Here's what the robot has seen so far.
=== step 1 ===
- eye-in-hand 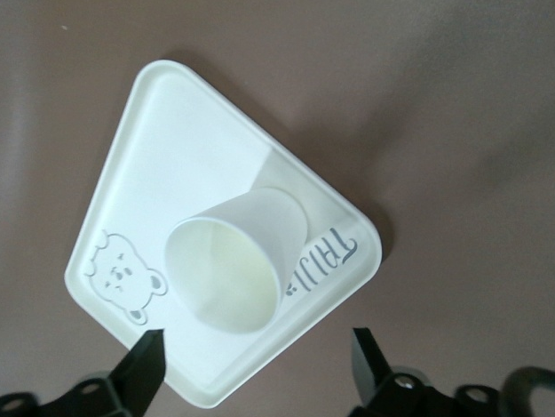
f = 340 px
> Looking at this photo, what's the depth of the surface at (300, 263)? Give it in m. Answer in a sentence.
The depth is 0.262 m.
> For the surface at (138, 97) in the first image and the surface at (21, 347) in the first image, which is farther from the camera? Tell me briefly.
the surface at (21, 347) in the first image
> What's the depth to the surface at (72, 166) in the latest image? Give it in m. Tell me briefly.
Roughly 0.320 m.
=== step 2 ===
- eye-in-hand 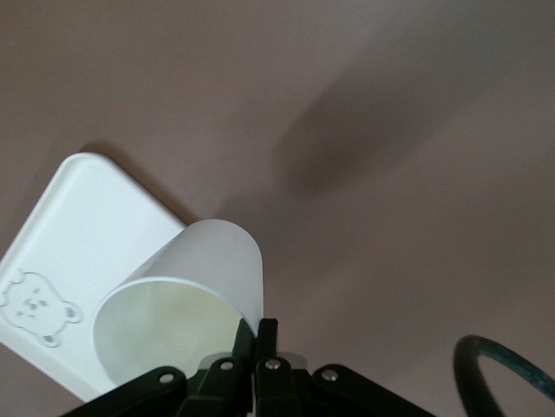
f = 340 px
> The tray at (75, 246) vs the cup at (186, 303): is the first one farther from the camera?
yes
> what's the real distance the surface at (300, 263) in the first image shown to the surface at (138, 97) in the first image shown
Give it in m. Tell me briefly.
Best guess: 0.174 m.
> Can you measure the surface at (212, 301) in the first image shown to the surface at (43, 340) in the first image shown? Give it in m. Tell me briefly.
Best guess: 0.397 m.
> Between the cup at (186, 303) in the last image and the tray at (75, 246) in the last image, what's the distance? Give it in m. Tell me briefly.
Looks like 0.213 m.
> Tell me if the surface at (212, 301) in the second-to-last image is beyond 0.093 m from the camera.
yes
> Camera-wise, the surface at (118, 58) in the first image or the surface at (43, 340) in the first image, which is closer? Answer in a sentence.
The surface at (118, 58) in the first image is closest.
